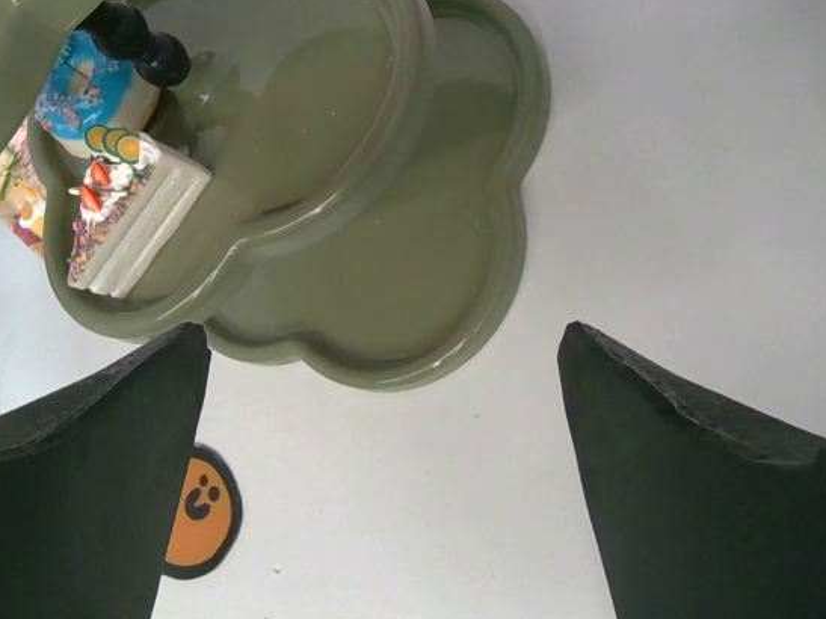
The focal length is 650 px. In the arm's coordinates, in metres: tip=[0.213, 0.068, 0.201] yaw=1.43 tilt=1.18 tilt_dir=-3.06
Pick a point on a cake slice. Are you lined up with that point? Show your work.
Cake slice: at (142, 186)
Going straight down, the gripper lands at: (576, 377)
Gap right in the picture ~ -0.140 m
Gap up in the picture ~ 0.074 m
Picture right, in the arm's axes = (cos(yaw), sin(yaw)) = (cos(1.43), sin(1.43)) = (0.140, 0.990)
Picture up, in the arm's axes = (-sin(yaw), cos(yaw)) = (-0.990, 0.140)
Move = gap right * picture right + gap up * picture up = -0.140 * (0.140, 0.990) + 0.074 * (-0.990, 0.140) = (-0.093, -0.128) m
Goal = tip + move = (0.213, 0.068) + (-0.093, -0.128) = (0.120, -0.060) m
Distance to move = sqrt((-0.093)**2 + (-0.128)**2) = 0.158 m
Lined up (within 0.02 m)? 0.158 >= 0.02, so no
